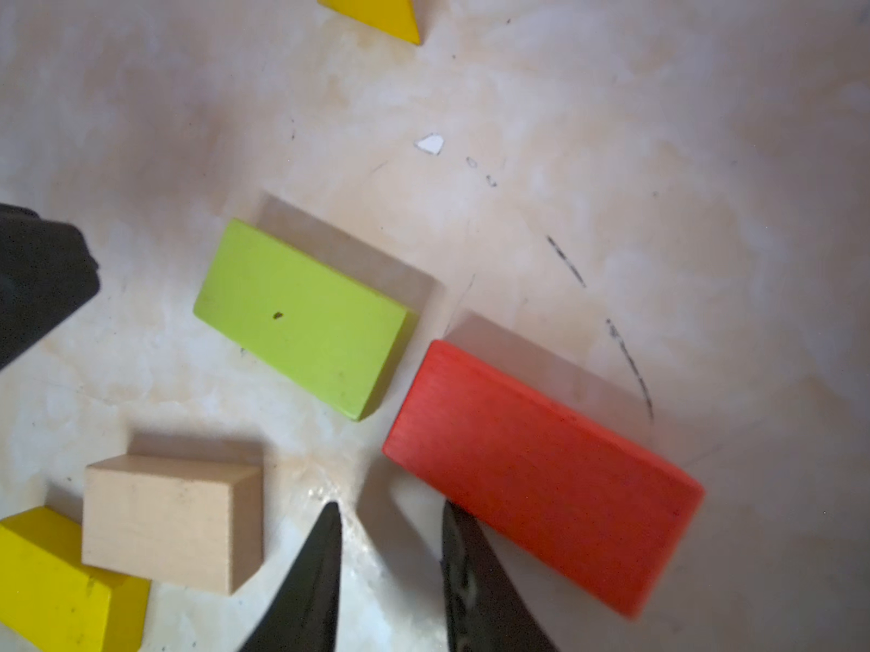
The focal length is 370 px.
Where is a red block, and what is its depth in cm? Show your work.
Location: (571, 490)
Opposite edges: (504, 534), (572, 411)
Apparent size = √((572 − 504)² + (534 − 411)²) = 141 px
True size ≈ 2.9 cm
Depth = focal length × true size ÷ apparent size = 370 × 2.9 ÷ 141 = 7.6 cm
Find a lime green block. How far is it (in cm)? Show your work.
Location: (306, 318)
Opposite edges: (275, 368), (328, 267)
Apparent size = √((328 − 275)² + (368 − 267)²) = 114 px
True size ≈ 3.0 cm
Depth = focal length × true size ÷ apparent size = 370 × 3.0 ÷ 114 = 9.7 cm
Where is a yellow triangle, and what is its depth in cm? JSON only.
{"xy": [397, 25], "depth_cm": 10.7}
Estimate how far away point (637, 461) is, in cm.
7.4
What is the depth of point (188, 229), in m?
0.13
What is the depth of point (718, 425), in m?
0.08
